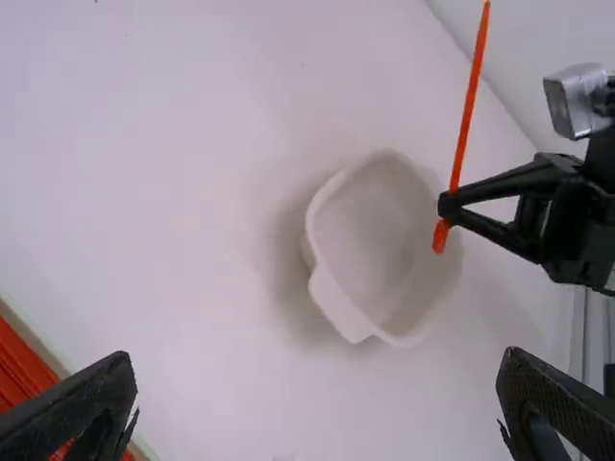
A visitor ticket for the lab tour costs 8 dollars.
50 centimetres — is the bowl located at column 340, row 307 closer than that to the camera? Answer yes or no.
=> Yes.
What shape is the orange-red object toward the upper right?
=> Long, thin and straight
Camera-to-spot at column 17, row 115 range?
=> 22.8 centimetres.
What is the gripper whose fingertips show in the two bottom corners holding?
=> Nothing
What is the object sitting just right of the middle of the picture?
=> It is a white bowl or dish.
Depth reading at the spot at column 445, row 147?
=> 55.3 centimetres.
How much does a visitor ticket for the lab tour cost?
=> A visitor ticket costs 8 dollars.
